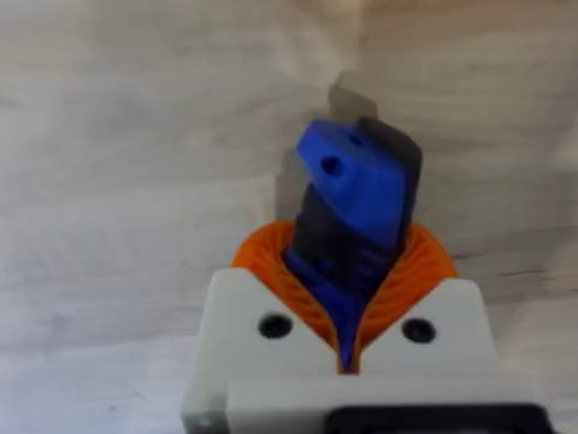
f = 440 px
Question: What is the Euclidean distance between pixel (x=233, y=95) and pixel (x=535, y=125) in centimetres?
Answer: around 12.8 cm

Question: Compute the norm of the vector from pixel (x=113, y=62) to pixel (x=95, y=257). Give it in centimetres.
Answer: around 10.4 cm

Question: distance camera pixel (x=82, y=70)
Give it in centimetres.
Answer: around 18.5 cm

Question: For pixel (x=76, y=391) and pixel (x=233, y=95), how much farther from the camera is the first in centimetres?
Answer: around 11.2 cm

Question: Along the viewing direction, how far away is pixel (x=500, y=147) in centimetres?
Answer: around 18.5 cm

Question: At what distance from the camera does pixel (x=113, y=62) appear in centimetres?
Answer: around 18.2 cm

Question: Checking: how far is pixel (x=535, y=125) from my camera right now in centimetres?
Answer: around 17.8 cm

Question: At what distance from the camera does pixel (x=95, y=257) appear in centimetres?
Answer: around 23.8 cm

